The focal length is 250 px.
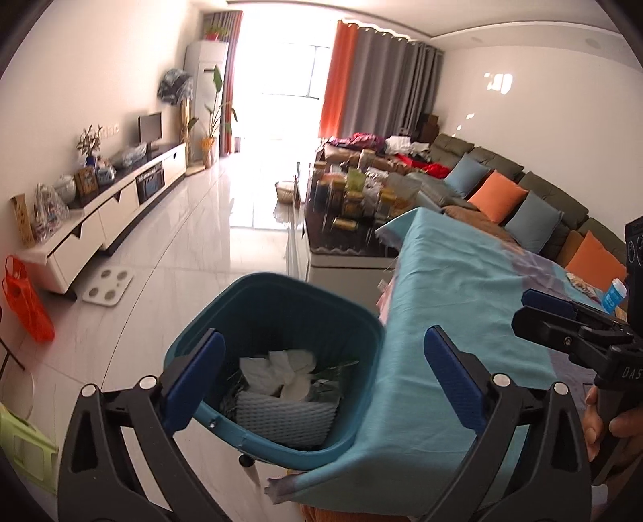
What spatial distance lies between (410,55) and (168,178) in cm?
364.5

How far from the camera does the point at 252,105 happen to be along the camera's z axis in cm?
325.0

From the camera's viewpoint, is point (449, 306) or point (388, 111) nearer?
point (449, 306)

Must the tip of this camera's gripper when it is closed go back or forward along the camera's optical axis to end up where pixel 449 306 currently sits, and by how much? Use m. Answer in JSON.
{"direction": "forward", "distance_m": 0.098}

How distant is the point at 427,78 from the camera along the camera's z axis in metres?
2.784

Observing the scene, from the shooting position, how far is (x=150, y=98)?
1.645 m

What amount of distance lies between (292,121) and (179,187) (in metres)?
2.258

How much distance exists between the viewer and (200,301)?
1.084 metres

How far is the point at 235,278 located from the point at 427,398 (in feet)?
4.102

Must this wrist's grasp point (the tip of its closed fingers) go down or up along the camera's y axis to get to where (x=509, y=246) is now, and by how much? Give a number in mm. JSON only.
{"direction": "up", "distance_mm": 60}

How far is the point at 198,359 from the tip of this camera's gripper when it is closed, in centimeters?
7.0

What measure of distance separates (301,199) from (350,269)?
53.4cm

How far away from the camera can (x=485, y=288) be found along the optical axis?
0.875 feet

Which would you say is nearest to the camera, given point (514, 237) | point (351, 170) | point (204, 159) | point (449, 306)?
point (449, 306)

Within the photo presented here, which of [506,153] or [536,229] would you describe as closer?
[536,229]

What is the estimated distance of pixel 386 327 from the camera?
0.700 ft

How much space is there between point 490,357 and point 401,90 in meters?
3.932

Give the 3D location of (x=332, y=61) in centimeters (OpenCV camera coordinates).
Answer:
(9.8, -270.6, 259.8)

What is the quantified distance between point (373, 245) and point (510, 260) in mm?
616

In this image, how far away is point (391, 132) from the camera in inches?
130.56

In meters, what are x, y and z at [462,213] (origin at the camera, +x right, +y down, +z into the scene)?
(0.971, -0.324, 1.538)

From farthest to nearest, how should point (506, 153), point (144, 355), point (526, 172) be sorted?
1. point (506, 153)
2. point (526, 172)
3. point (144, 355)

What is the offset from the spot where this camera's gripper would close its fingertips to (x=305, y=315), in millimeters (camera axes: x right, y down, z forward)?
(-25, 37, 179)

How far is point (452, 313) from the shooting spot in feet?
0.725

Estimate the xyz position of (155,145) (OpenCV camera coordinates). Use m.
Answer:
(-1.830, -1.220, 1.990)

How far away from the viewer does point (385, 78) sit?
2826 millimetres
